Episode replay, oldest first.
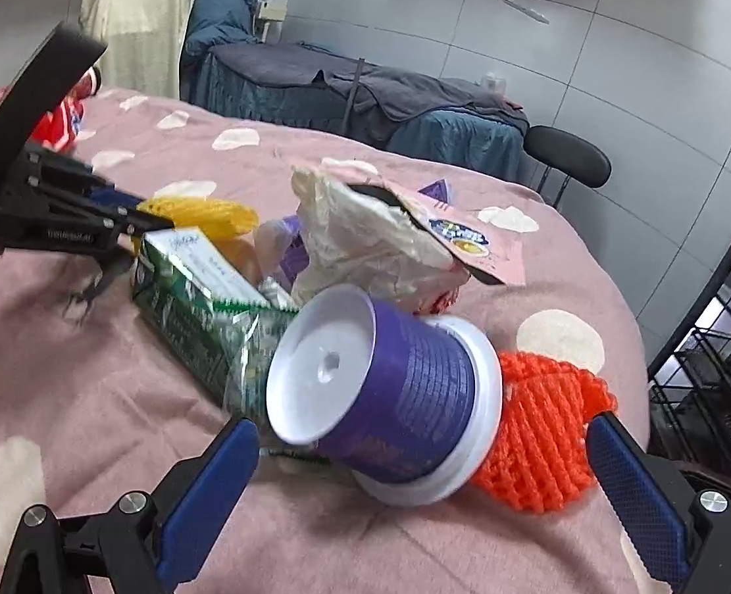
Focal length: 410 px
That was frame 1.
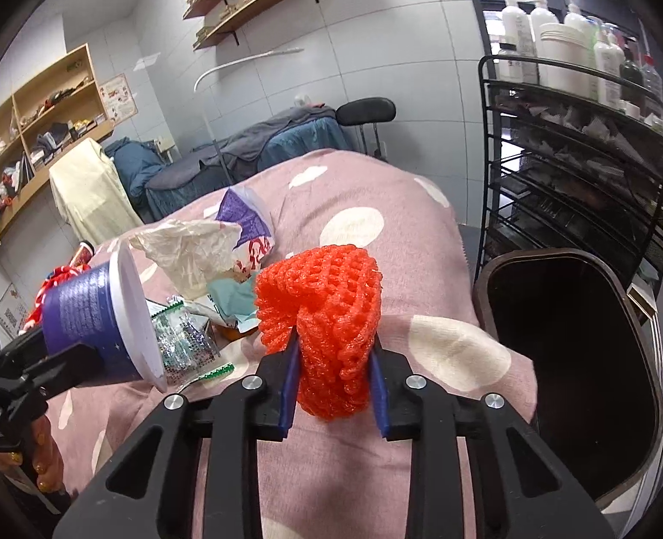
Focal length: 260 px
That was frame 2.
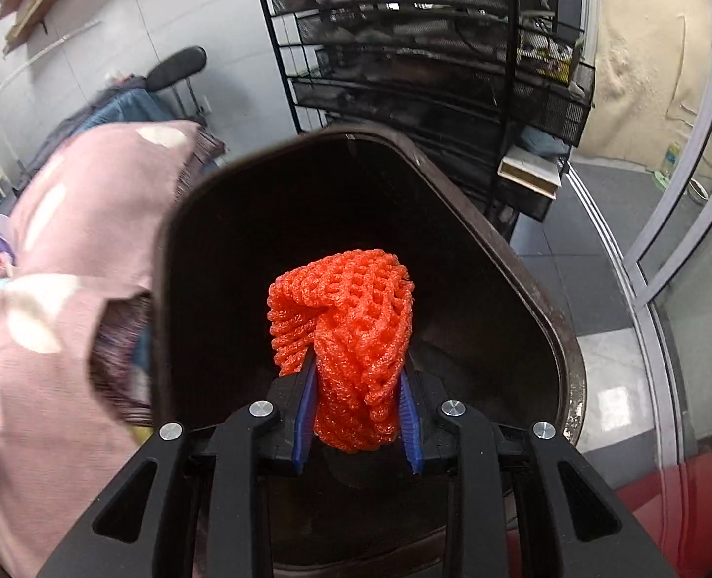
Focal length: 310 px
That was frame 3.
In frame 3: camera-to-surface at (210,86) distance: 38.3 inches.
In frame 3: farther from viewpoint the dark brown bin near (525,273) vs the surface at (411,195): The surface at (411,195).
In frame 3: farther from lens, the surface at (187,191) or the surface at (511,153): The surface at (511,153).
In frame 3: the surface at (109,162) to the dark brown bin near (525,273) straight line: 13.9 inches.
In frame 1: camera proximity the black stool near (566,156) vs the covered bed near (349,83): The covered bed.
